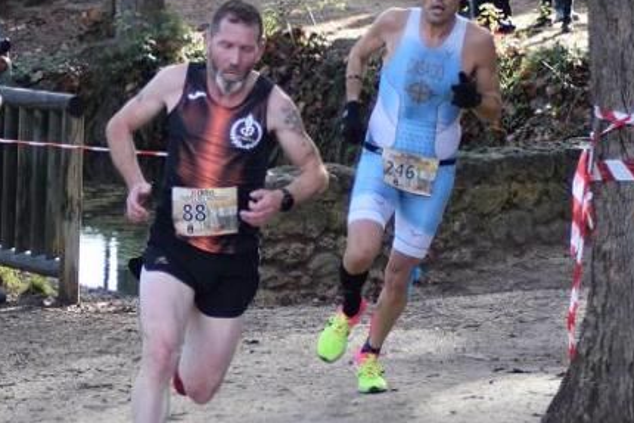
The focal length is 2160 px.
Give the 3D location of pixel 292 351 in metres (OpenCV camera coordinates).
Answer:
(-0.12, 0.70, 10.82)

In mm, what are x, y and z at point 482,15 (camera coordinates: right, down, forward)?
(1557, -1842, 20404)

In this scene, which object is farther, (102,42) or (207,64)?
(102,42)

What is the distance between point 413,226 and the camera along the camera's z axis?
31.0ft

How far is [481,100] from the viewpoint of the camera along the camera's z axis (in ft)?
30.6

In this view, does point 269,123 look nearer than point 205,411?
Yes

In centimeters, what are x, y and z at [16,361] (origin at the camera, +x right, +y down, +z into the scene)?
(-151, 76, 1083)

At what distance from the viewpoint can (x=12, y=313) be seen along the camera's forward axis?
484 inches

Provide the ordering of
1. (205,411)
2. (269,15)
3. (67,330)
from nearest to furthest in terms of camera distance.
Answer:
1. (205,411)
2. (67,330)
3. (269,15)

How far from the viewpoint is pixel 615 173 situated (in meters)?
7.81

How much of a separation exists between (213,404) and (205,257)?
2.09 meters

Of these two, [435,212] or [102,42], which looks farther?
[102,42]

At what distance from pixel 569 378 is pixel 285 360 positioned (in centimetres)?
278

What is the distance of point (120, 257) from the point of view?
17.0 meters

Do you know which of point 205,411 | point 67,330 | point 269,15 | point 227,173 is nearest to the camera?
point 227,173

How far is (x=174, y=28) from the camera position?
2167 cm

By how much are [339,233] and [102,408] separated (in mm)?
4343

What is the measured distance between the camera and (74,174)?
12.3 metres

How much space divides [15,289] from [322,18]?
11.2 metres

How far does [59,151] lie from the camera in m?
12.3

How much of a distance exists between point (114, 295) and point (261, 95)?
5.65m

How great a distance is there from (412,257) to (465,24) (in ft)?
3.43

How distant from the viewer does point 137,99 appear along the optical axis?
7.75 metres
